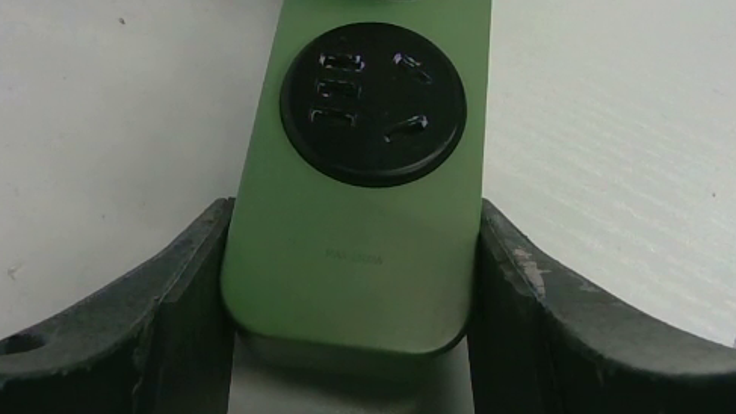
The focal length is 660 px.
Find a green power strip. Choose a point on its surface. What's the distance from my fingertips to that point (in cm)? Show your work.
Where the fingertips would meet: at (355, 213), depth ~ 14.9 cm
Green power strip: at (346, 274), depth ~ 11.3 cm
Forward = object depth - fingertip depth = 11.3 - 14.9 = -3.6 cm
Right of the fingertips ~ -0.1 cm
Down from the fingertips ~ 0.6 cm
Total distance = sqrt(forward**2 + right**2 + down**2) = sqrt((-3.6)**2 + (-0.1)**2 + 0.6**2) = 3.7 cm
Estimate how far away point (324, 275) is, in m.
0.113
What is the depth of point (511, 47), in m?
0.179
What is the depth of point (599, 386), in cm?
6.6
